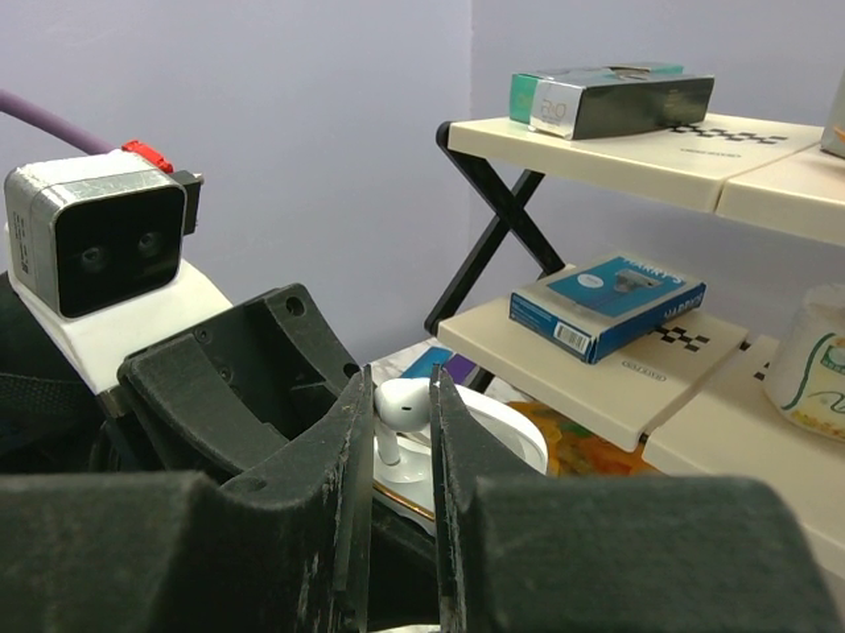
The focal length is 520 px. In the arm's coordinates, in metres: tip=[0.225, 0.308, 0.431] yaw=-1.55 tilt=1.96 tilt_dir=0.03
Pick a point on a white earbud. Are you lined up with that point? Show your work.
White earbud: pixel (400, 396)
Spot straight below the gripper: (404, 442)
Error right in the picture: about -0.001 m
Error up in the picture: about -0.010 m, after correcting for the viewing angle (in raw pixels, the point is above the landing spot)
Picture right, in the arm's axes = (cos(yaw), sin(yaw)) = (cos(-1.55), sin(-1.55)) = (0.021, -1.000)
Picture up, in the arm's axes = (-sin(yaw), cos(yaw)) = (1.000, 0.021)
Move = error right * picture right + error up * picture up = -0.001 * (0.021, -1.000) + (-0.010) * (1.000, 0.021) = (-0.010, 0.001) m
Goal = tip + move = (0.225, 0.308) + (-0.010, 0.001) = (0.215, 0.309) m
Length of the move = sqrt((-0.010)^2 + 0.001^2) = 0.010 m
Lined up (within 0.02 m)? 0.010 < 0.02, so yes
